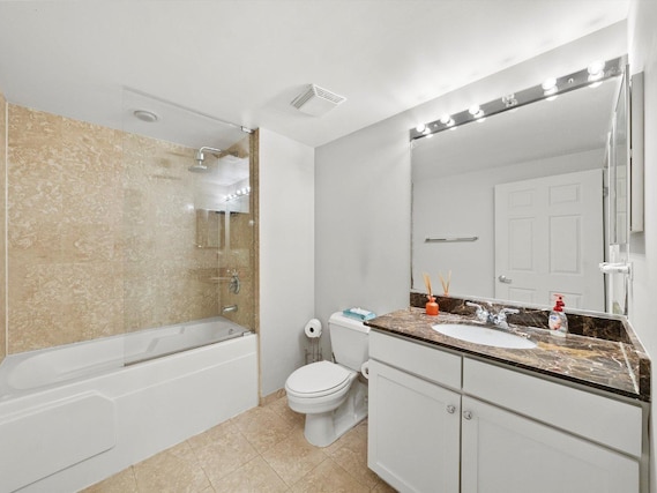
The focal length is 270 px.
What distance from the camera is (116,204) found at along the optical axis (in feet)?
7.16

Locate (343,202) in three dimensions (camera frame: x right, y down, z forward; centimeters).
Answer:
(12, -39, 242)

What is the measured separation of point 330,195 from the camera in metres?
2.52

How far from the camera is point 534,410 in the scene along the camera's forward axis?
1.01 metres

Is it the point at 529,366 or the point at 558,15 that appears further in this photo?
the point at 558,15

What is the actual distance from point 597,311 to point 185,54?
2.43m

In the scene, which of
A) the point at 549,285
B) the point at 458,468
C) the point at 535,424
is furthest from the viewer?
the point at 549,285

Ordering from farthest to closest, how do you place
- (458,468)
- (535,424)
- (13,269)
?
(13,269) > (458,468) > (535,424)

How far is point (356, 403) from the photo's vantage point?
2147mm

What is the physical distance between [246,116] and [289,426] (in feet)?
7.84

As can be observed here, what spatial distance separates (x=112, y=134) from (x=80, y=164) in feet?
1.20

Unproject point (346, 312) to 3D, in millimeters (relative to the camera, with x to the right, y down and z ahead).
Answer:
(134, 532, 2187)

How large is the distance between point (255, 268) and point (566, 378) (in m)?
1.97

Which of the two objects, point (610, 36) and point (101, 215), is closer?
point (610, 36)

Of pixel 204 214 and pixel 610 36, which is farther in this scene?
pixel 204 214

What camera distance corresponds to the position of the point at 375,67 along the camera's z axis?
1546 millimetres

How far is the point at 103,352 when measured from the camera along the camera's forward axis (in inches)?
81.0

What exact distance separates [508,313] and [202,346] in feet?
6.75

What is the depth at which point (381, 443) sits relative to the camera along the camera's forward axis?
1481 millimetres

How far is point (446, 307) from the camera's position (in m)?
1.80

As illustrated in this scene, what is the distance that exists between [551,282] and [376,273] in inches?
41.6

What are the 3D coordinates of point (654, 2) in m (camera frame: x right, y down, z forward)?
(0.89, -0.67, 0.80)

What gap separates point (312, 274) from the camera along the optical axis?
105 inches
